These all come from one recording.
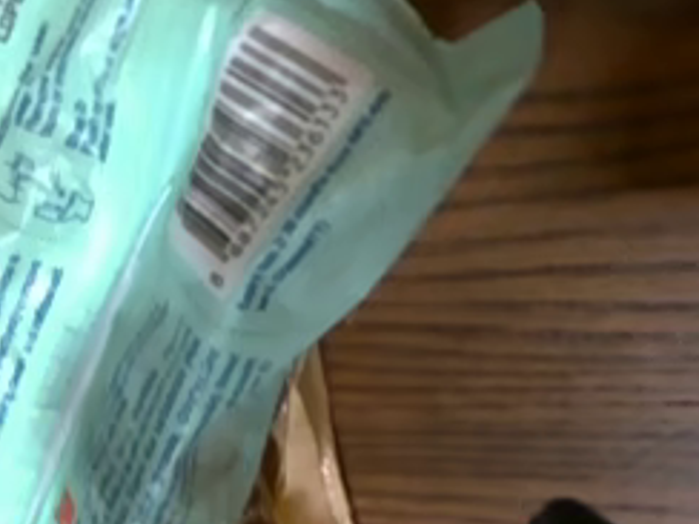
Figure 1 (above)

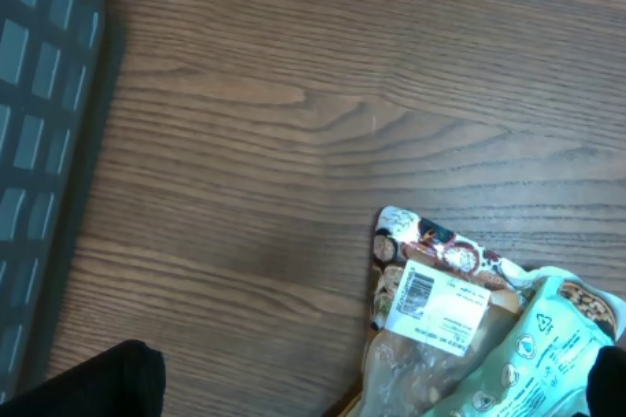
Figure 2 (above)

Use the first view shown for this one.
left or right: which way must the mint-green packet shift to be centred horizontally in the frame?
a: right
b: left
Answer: a
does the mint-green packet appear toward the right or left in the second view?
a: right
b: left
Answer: a
